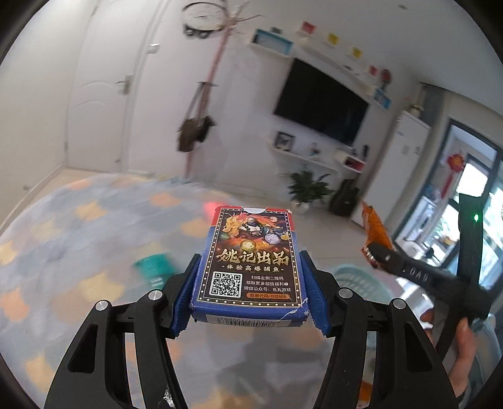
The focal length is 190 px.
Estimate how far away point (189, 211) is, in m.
0.35
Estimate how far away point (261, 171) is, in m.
2.02
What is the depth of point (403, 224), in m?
2.25
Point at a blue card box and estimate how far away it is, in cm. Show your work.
Location: (250, 267)
Endpoints: (199, 263), (303, 270)
Apparent span = √((303 − 199)² + (270 − 263)²) = 104 px
True span ≈ 5.4 cm
Depth = focal length × true span ÷ apparent span = 190 × 5.4 ÷ 104 = 9.9 cm
